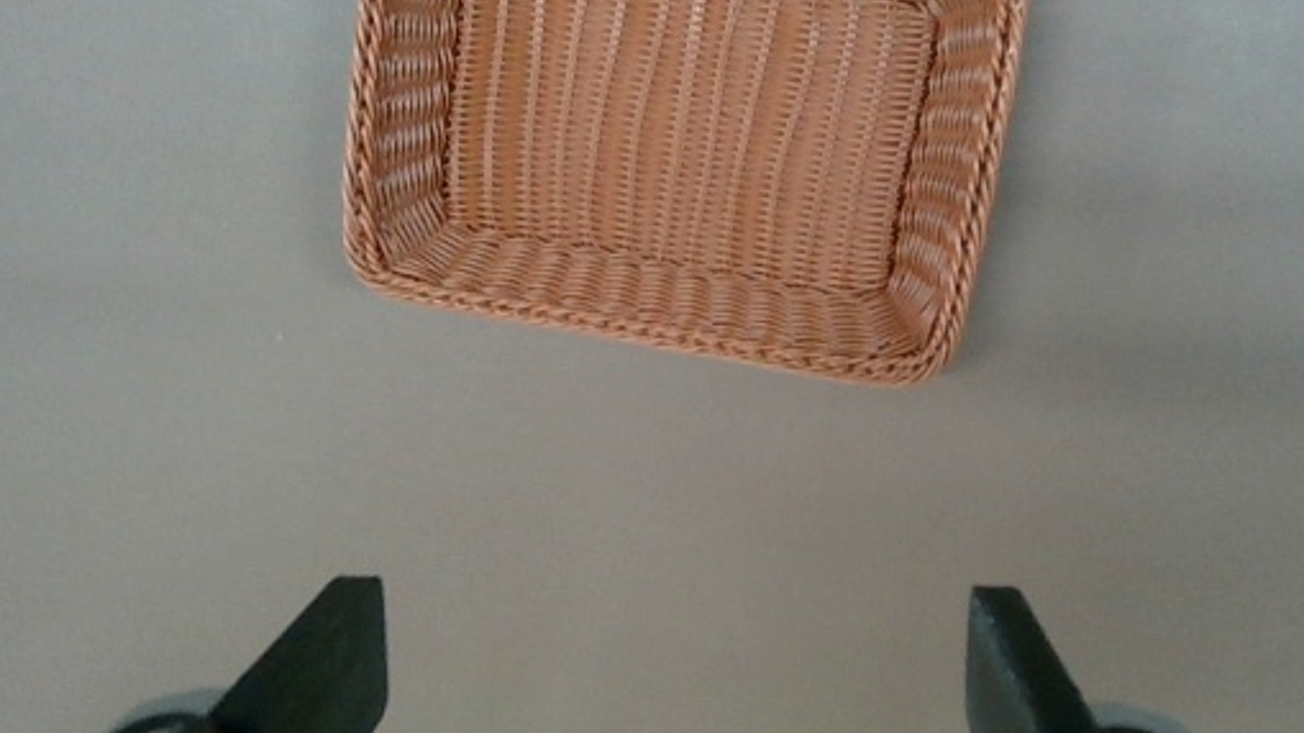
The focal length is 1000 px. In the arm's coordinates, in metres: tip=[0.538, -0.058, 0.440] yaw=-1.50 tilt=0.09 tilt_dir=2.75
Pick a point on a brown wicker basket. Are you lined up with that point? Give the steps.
Brown wicker basket: pixel (667, 111)
Spot straight below the gripper: (752, 248)
Offset right in the image ≈ -0.048 m
Offset up in the image ≈ 0.082 m
Image right, in the arm's axes = (cos(yaw), sin(yaw)) = (cos(-1.50), sin(-1.50)) = (0.071, -0.997)
Image up, in the arm's axes = (-sin(yaw), cos(yaw)) = (0.997, 0.071)
Move = offset right · image right + offset up · image up = -0.048 · (0.071, -0.997) + 0.082 · (0.997, 0.071) = (0.078, 0.054) m
Target = tip + move = (0.538, -0.058) + (0.078, 0.054) = (0.616, -0.004) m
Length of the move = √(0.078² + 0.054²) = 0.095 m
Lined up (within 0.02 m)? 0.095 ≥ 0.02, so no
